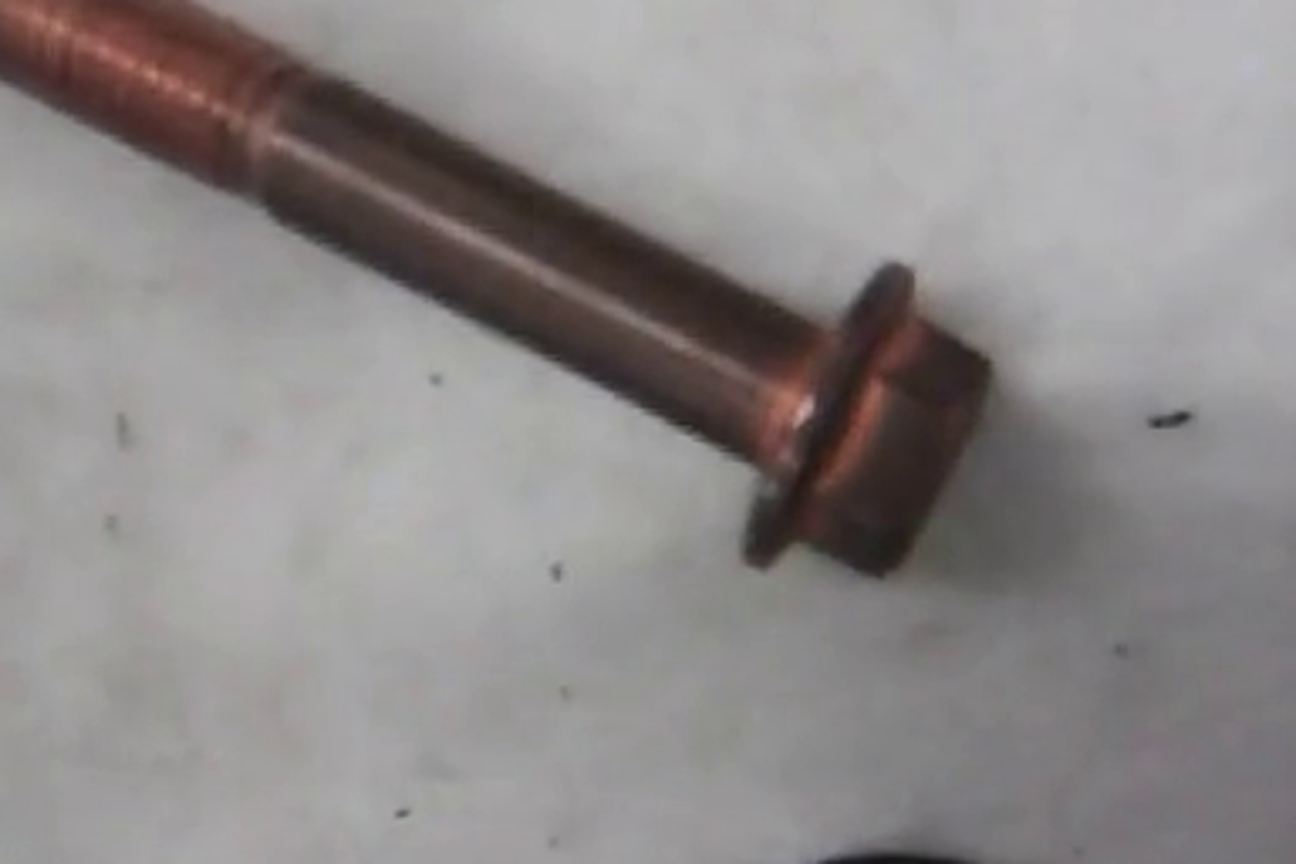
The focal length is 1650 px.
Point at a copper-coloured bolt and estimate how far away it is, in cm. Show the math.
Position in the image: (855, 410)
Endpoints: (1, 80), (952, 465)
Span in the image = √((952 - 1)² + (465 - 80)²) = 1026 px
True span ≈ 6.3 cm
Distance = focal length · true span / span in the image = 1650 · 6.3 / 1026 = 10.1 cm
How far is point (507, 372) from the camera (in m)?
0.107
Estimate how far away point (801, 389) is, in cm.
9.7
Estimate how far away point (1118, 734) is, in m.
0.110
